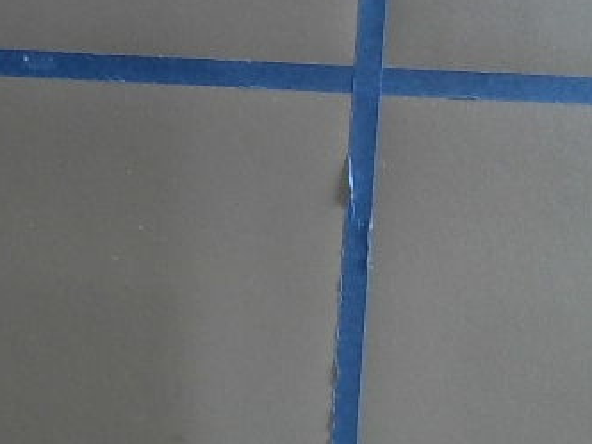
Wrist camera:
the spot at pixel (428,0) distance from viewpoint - 12.0 inches
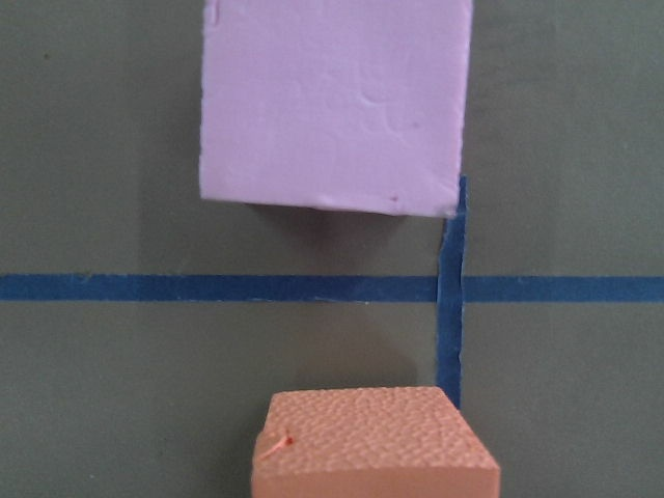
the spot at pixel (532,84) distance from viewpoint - 6.8 inches
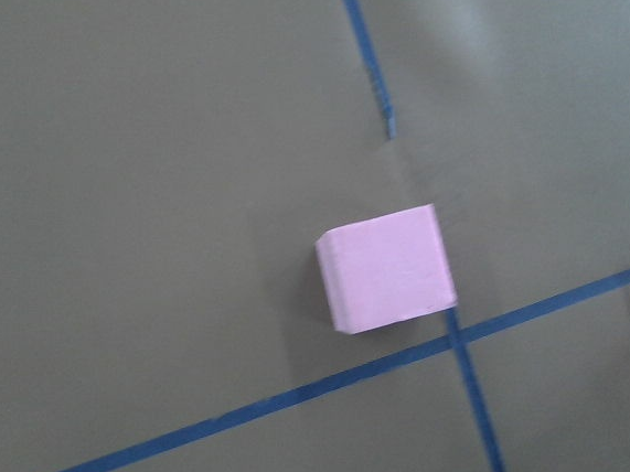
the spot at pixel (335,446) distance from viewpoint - 13.0 inches
